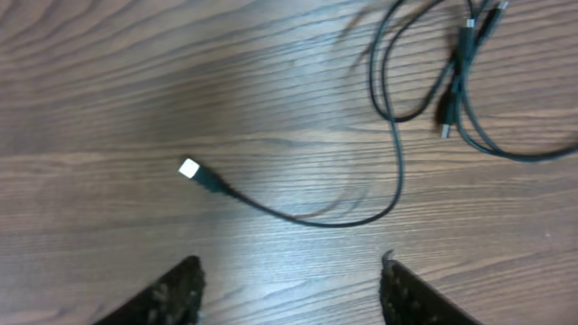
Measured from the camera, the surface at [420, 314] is 2.6 inches away.
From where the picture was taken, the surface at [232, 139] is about 11.0 inches away.
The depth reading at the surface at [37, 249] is 11.7 inches.
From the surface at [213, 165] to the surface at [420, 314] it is 9.6 inches.
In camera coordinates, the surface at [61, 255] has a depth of 11.9 inches.
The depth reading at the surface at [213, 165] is 11.3 inches.
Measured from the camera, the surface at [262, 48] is 10.2 inches away.
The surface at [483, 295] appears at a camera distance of 14.1 inches.
